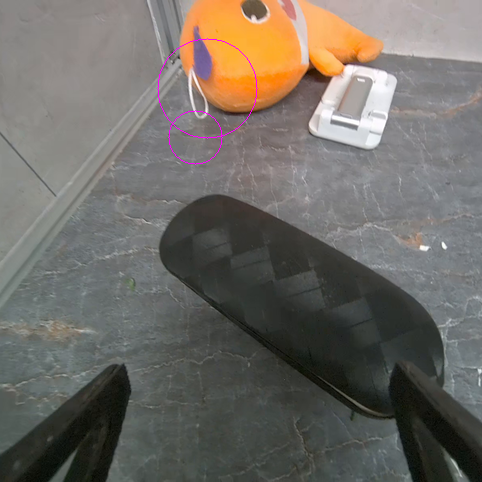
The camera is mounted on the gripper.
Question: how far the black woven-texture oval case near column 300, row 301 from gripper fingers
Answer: 5.2 centimeters

